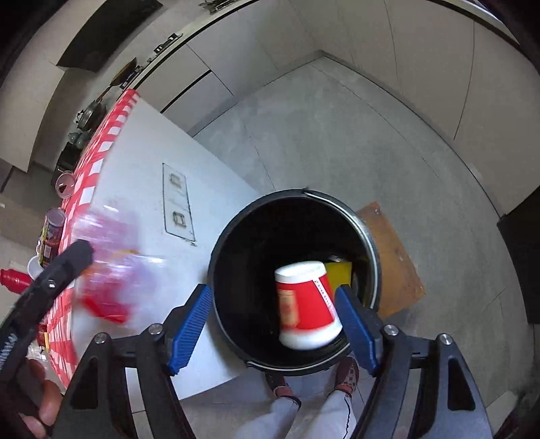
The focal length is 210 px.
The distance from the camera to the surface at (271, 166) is 47.3 inches.
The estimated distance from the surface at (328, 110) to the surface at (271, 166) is 20.8 inches.
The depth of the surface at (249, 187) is 38.4 inches.
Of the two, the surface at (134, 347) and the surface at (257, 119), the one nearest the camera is the surface at (134, 347).
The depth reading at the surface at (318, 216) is 12.4 inches.
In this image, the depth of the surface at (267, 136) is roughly 50.9 inches.
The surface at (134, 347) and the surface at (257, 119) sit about 63.2 inches from each other.
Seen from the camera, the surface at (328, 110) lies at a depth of 44.5 inches.
